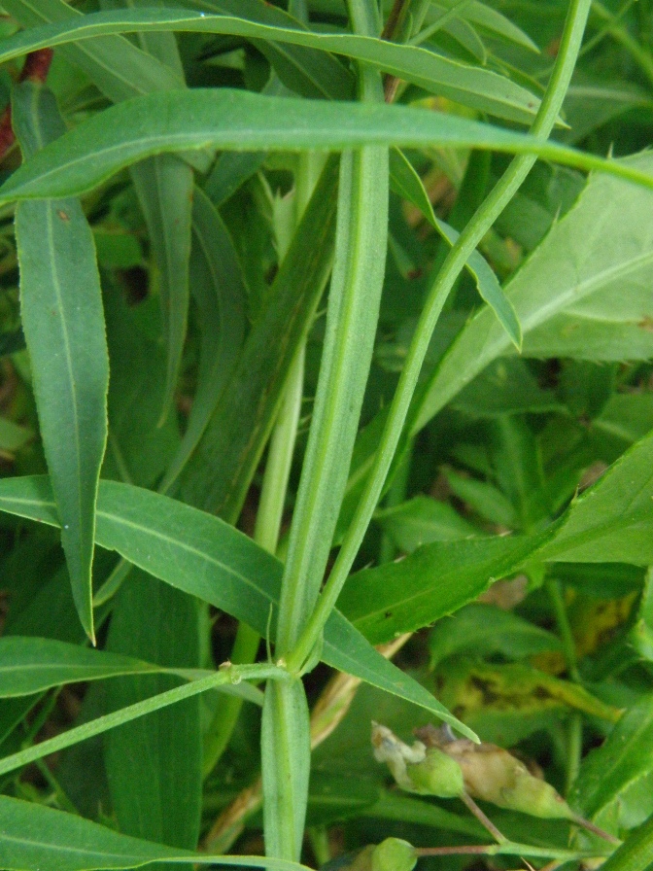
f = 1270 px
true distance the narrow lanceolate leaf seen at <63, 346> to the thin stem branch seen at <483, 818>: 8.9 cm.
Euclidean point <68, 234>–point <511, 691>: 12.5 cm.
3D dist point <33, 101> to point <61, 258>: 3.0 cm.
camera-to-narrow lanceolate leaf seen at <63, 346> distance: 18.2 cm.
the thin stem branch seen at <483, 818> range from camera: 17.7 cm.
